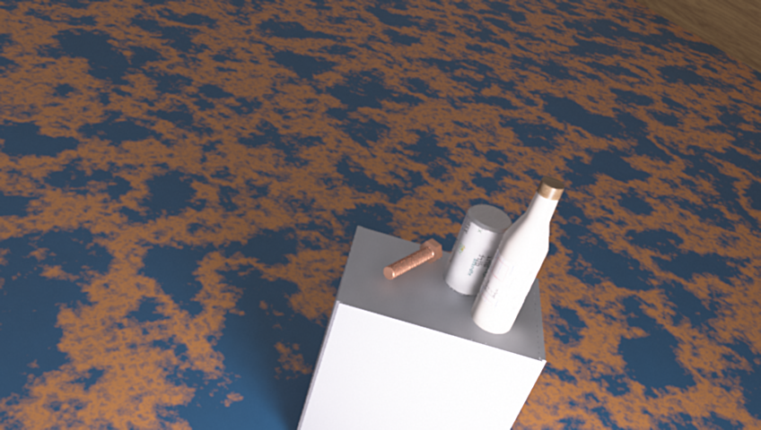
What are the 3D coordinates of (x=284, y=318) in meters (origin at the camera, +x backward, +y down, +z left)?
(-1.390, 0.191, 0.176)

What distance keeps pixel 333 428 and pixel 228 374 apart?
0.219m

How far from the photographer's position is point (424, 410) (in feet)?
3.573

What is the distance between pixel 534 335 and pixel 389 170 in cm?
95.4

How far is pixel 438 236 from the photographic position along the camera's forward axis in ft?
5.755

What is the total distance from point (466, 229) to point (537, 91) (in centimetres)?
177.3

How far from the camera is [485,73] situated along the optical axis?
272.3cm

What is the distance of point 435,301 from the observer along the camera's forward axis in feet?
3.485

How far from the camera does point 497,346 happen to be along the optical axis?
101.8 cm

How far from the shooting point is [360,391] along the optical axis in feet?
3.560

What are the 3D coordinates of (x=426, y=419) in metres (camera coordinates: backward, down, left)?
(-1.098, 0.298, -0.067)

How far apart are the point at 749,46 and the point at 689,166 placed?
5.465ft

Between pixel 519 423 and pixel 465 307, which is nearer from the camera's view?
pixel 465 307

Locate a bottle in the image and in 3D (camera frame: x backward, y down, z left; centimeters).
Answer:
(517,262), at (-97.4, 6.1, -17.7)

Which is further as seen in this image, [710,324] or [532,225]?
[710,324]

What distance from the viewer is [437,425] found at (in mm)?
1102

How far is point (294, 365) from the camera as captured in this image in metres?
1.299

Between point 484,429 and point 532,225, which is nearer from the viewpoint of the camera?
point 532,225
